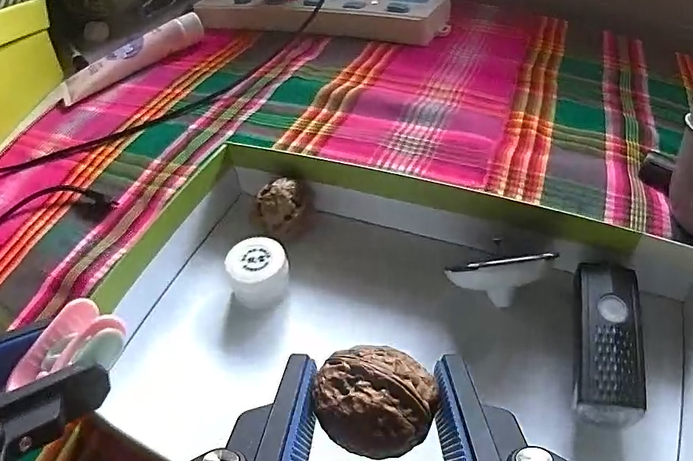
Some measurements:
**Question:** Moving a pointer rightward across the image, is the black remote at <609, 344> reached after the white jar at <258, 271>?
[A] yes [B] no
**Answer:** A

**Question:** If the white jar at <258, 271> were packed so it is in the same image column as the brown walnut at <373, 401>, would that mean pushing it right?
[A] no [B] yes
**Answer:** B

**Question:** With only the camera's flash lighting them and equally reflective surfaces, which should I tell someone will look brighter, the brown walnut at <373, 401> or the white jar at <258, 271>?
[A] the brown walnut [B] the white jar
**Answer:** A

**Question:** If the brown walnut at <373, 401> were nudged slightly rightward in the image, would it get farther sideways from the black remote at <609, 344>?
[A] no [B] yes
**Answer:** A

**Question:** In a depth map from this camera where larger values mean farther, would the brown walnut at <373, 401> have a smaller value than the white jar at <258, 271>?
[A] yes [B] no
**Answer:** A

